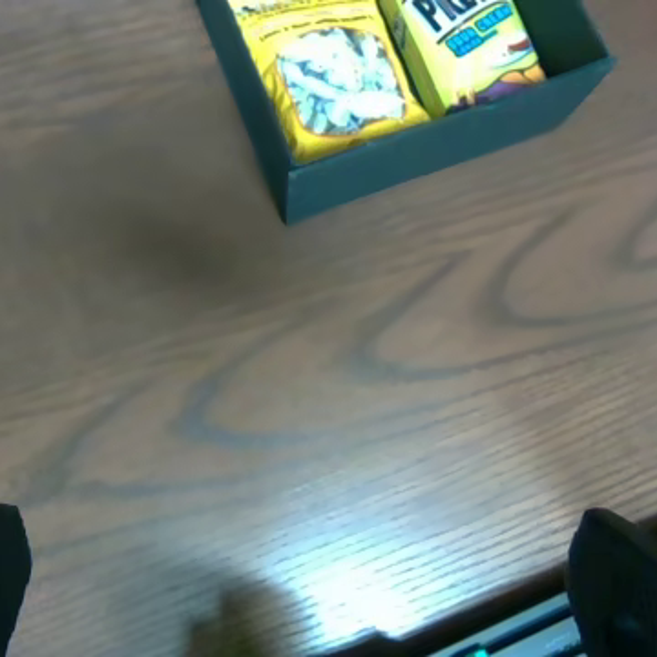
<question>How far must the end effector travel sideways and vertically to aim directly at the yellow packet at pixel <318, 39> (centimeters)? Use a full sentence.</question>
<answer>To line the gripper up with the yellow packet at pixel <318, 39>, it should move 1.6 cm right and 7.3 cm up.</answer>
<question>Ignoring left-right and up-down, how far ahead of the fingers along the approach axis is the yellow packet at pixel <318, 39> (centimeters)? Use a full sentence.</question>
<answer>Projected onto the approach axis, the distance from the fingertips to the yellow packet at pixel <318, 39> comes to 34.6 cm.</answer>
